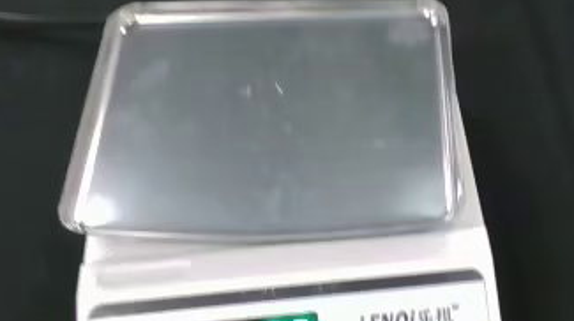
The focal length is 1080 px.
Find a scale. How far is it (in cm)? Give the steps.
Location: (287, 291)
Endpoints: (85, 244), (477, 203)
Span in the image = sqrt((477 - 85)**2 + (244 - 203)**2) = 394 px
True span ~ 18.0 cm
Depth = focal length * true span / span in the image = 1080 * 18.0 / 394 = 49.3 cm
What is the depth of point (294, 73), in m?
0.553
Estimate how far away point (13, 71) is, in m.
0.655
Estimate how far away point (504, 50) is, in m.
0.663
